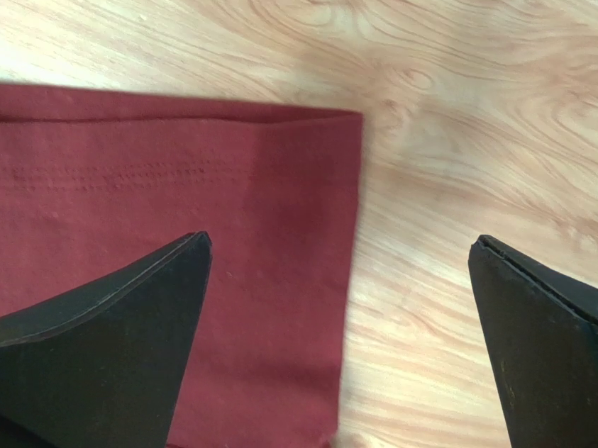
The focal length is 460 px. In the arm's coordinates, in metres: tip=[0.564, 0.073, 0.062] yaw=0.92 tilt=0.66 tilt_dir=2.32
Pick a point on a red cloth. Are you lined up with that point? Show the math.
Red cloth: pixel (53, 179)
Spot straight below the gripper: (327, 212)
Offset right in the image ≈ -0.103 m
Offset up in the image ≈ 0.017 m
Image right, in the arm's axes = (cos(yaw), sin(yaw)) = (cos(0.92), sin(0.92)) = (0.606, 0.796)
Image up, in the arm's axes = (-sin(yaw), cos(yaw)) = (-0.796, 0.606)
Move = offset right · image right + offset up · image up = -0.103 · (0.606, 0.796) + 0.017 · (-0.796, 0.606) = (-0.076, -0.072) m
Target = tip + move = (0.564, 0.073) + (-0.076, -0.072) = (0.488, 0.001) m
Length of the move = √((-0.076)² + (-0.072)²) = 0.105 m
Lined up (within 0.02 m)? 0.105 ≥ 0.02, so no
